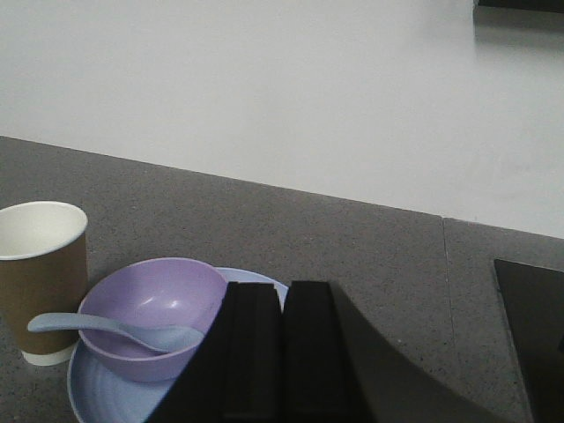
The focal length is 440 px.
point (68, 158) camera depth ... 31.6 inches
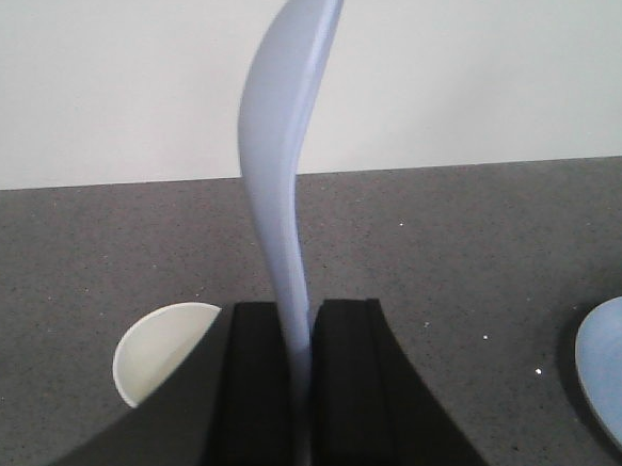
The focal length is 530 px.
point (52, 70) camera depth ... 23.4 inches
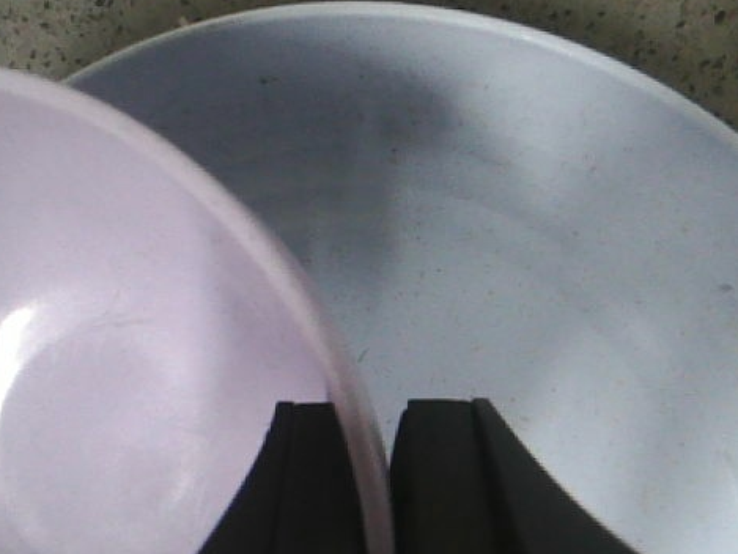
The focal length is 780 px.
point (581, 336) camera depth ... 6.3 inches
